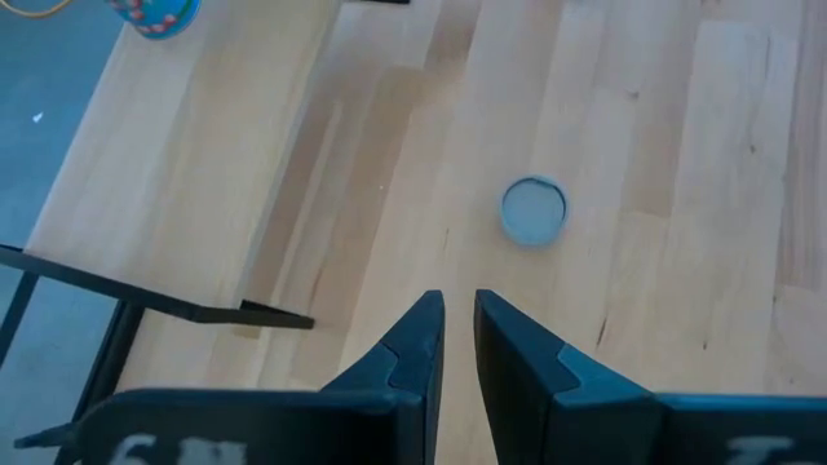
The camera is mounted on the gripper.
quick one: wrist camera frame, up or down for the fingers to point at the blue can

Up.

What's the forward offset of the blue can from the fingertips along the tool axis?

29.6 centimeters.

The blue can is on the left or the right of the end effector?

Left.

